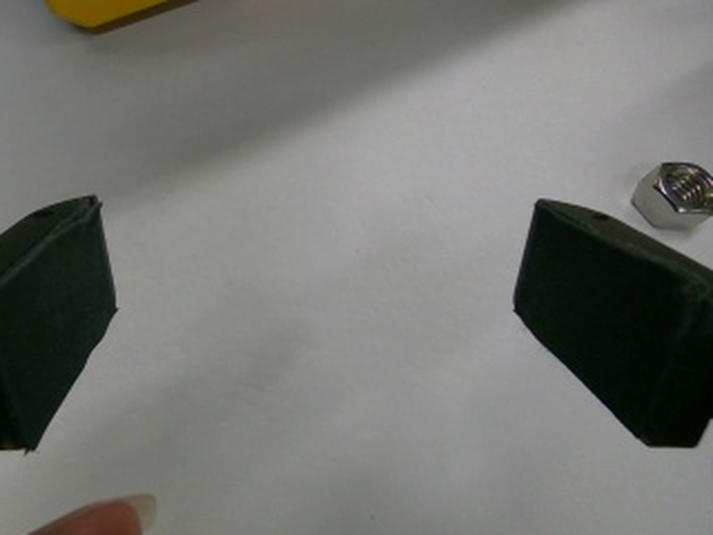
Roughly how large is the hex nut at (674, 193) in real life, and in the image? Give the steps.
Physical size ≈ 2.3 cm
Edges: (653, 172), (703, 222)
Apparent size = √((703 - 653)² + (222 - 172)²) = 71 px
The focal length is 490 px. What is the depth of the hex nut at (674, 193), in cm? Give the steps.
Distance from the camera = focal length × physical size / apparent size = 490 × 2.3 / 71 = 15.9 cm
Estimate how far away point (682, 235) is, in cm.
17.0
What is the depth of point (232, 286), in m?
0.157
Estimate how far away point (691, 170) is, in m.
0.166
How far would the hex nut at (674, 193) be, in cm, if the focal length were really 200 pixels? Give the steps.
Distance from the camera = focal length × physical size / apparent size = 200 × 2.3 / 71 = 6.5 cm
